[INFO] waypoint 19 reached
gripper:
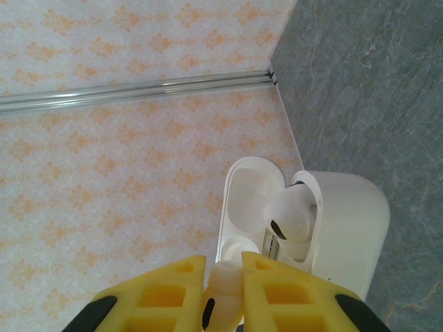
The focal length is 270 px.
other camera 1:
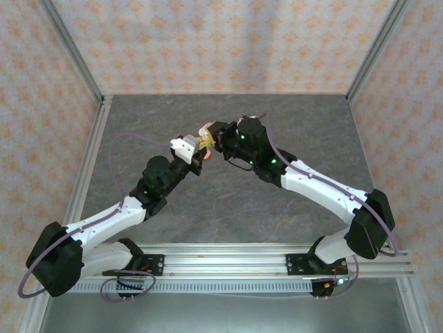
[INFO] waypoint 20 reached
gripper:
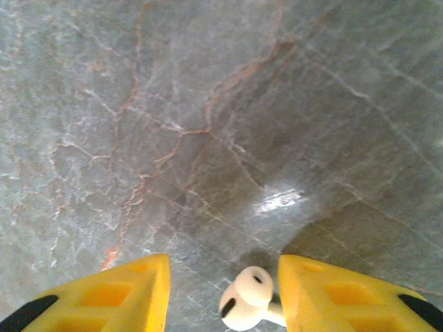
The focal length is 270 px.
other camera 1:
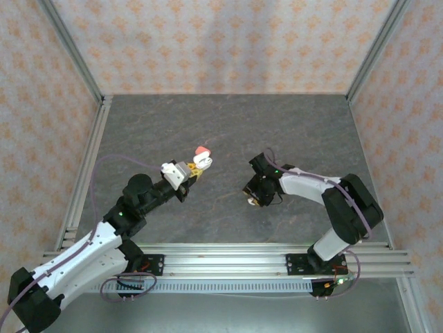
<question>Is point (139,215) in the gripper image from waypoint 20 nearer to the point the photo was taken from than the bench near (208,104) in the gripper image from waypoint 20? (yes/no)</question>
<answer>no</answer>
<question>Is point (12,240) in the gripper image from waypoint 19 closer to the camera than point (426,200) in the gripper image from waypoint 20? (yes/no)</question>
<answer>no</answer>
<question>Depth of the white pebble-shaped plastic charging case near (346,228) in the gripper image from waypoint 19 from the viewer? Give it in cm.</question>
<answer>7.7 cm</answer>
